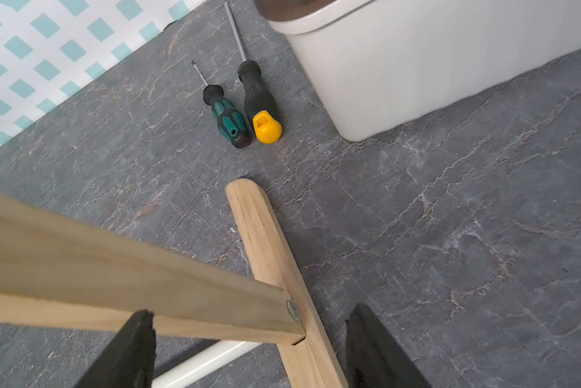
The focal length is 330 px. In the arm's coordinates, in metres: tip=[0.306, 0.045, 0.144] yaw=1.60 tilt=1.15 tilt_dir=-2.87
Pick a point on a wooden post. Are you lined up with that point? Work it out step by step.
Wooden post: pixel (313, 368)
Going straight down, the gripper lands at: (356, 369)
Error right in the picture ≈ -0.023 m
Error up in the picture ≈ 0.001 m
Picture right, in the arm's axes = (cos(yaw), sin(yaw)) = (cos(1.60), sin(1.60)) = (-0.029, 1.000)
Picture up, in the arm's axes = (-sin(yaw), cos(yaw)) = (-1.000, -0.029)
Move = error right * picture right + error up * picture up = -0.023 * (-0.029, 1.000) + 0.001 * (-1.000, -0.029) = (0.000, -0.023) m
Goal = tip + move = (0.306, 0.045) + (0.000, -0.023) = (0.306, 0.022) m
Distance to move = sqrt(0.000^2 + (-0.023)^2) = 0.023 m
Lined up (within 0.02 m)? 0.023 >= 0.02, so no
